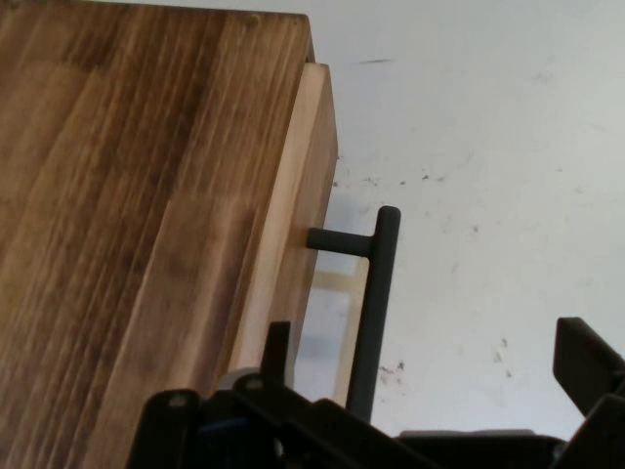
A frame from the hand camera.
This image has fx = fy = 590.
Query: distance from camera to the handle seen at column 377, row 303? Answer in metres.
Result: 0.34 m
Query: Distance from the point at column 383, row 322 to the handle seen at column 377, row 303? Answer in metres.
Result: 0.01 m
Query: Roughly how far is the point at column 42, row 365 from the point at column 276, row 337 in the actual scene? Answer in metres.
Result: 0.17 m
Query: Need depth of the point at column 590, row 251 from the camera. Answer in metres.
Result: 0.41 m
Query: Compute the depth of the point at column 343, row 159 in camera coordinates. Answer in metres.
Result: 0.47 m
Query: Out of the point at column 504, row 120 and the point at column 383, row 322, which one is the farther away?
Result: the point at column 504, row 120
